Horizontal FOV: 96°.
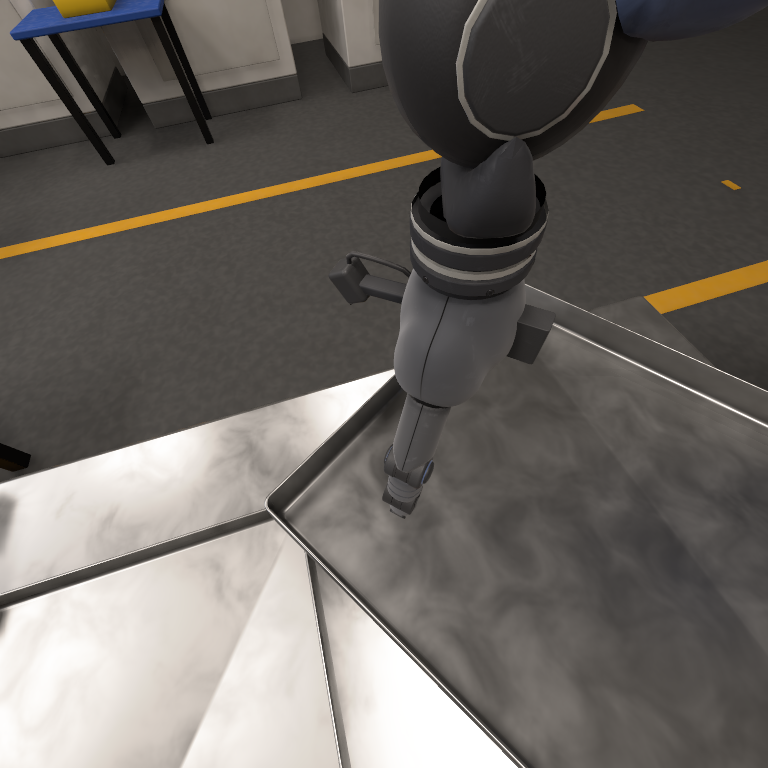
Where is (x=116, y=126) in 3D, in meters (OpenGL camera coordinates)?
(-2.339, 2.252, -3.026)

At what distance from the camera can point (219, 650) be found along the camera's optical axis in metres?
0.35

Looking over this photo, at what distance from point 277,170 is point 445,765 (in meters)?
3.08

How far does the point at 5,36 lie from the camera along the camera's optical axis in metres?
2.48

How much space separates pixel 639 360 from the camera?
47.5 cm

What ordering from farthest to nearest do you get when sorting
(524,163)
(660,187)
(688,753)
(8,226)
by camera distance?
(8,226)
(660,187)
(688,753)
(524,163)

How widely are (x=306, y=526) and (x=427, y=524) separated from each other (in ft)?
0.40

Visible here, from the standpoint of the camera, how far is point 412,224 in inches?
6.01

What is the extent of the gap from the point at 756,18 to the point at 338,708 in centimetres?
648.5

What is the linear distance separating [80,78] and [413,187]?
280.5cm

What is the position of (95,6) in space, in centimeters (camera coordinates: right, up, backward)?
(-183.7, 240.4, -220.3)

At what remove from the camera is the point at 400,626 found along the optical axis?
295 mm

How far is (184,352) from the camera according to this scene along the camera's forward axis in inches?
66.34

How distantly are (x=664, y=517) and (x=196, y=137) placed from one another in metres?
3.92

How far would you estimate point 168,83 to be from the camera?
288.8 cm

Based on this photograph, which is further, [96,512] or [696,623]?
[96,512]

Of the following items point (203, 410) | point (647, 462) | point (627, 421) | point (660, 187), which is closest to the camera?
point (647, 462)

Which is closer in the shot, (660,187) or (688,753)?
(688,753)

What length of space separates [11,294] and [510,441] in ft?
9.42

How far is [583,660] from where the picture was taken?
0.931ft

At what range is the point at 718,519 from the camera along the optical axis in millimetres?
354

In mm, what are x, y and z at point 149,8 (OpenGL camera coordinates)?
(-1493, 2391, -2203)

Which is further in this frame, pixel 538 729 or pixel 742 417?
pixel 742 417
